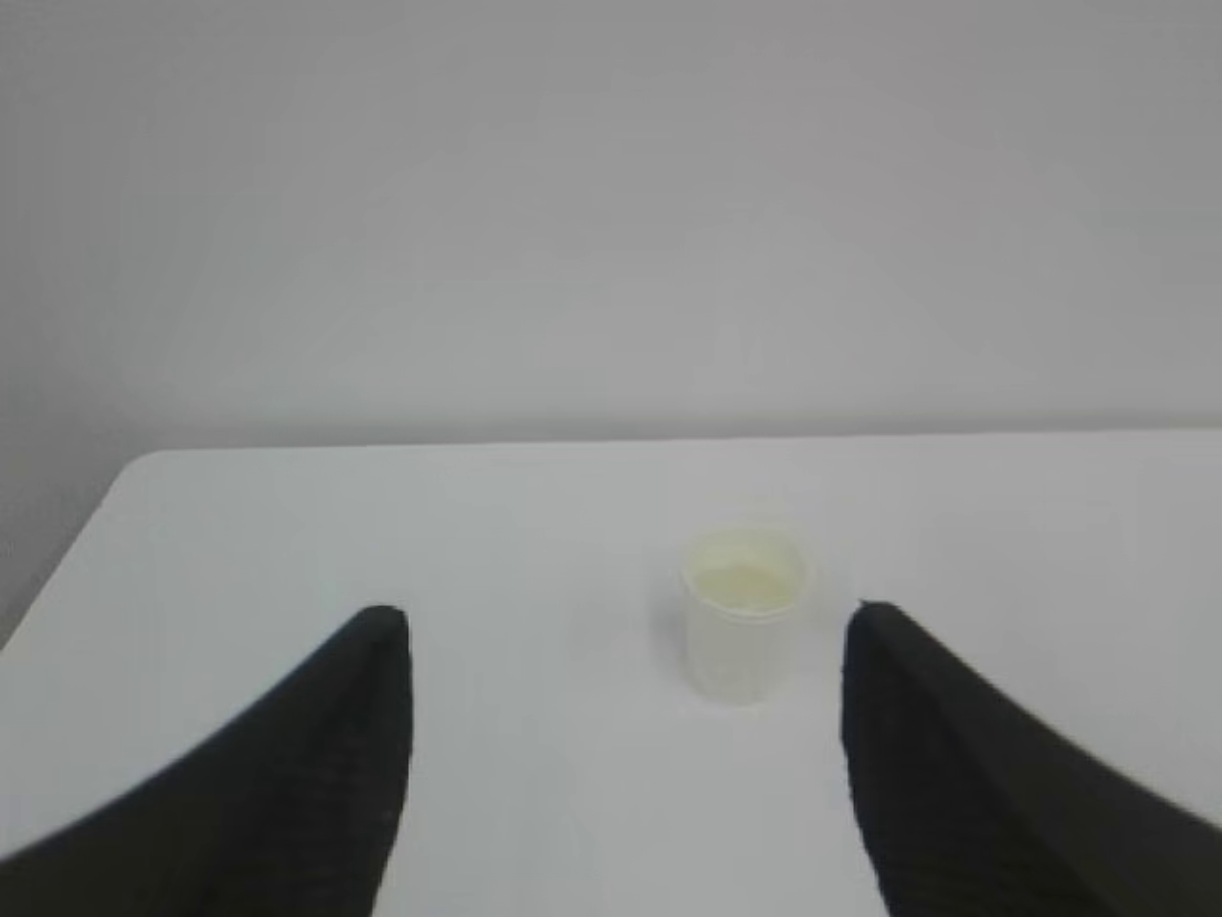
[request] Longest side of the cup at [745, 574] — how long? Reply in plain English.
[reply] The longest side of the cup at [745, 574] is approximately 100 mm.
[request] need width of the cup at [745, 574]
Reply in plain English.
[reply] The breadth of the cup at [745, 574] is about 58 mm.
